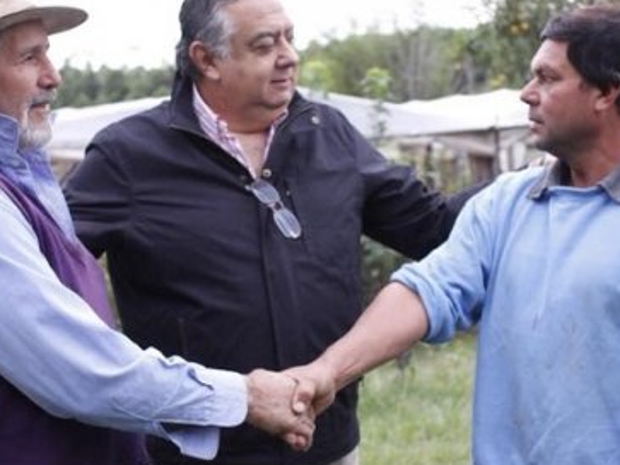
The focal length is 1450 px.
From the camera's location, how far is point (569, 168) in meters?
3.05

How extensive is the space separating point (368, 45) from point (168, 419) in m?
31.6

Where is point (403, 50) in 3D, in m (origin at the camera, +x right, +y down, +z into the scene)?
(2.12, -4.11, 32.79)

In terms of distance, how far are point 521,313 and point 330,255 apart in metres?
0.72

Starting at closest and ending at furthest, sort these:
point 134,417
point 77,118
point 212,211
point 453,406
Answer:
point 134,417 → point 212,211 → point 453,406 → point 77,118

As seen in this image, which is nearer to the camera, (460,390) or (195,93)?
(195,93)

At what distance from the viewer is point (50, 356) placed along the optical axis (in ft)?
8.51

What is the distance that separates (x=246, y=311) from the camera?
342 cm

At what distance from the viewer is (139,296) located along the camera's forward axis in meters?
3.54

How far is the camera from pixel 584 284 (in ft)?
9.31

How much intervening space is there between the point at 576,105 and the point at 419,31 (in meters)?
29.6

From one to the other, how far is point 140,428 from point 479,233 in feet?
2.92

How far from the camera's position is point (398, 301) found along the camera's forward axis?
3.21m

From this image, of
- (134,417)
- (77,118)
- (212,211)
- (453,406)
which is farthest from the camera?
(77,118)

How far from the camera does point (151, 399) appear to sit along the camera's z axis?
8.81ft

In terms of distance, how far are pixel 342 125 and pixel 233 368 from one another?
30.1 inches

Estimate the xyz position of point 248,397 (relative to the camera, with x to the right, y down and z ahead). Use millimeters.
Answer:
(-126, 336, 2952)

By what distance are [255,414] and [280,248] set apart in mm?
587

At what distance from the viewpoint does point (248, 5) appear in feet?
11.6

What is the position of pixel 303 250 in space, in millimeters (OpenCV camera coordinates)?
(-17, 43, 3498)

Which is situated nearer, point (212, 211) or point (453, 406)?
point (212, 211)

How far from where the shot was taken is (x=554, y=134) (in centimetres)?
299

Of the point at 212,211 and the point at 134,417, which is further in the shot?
the point at 212,211
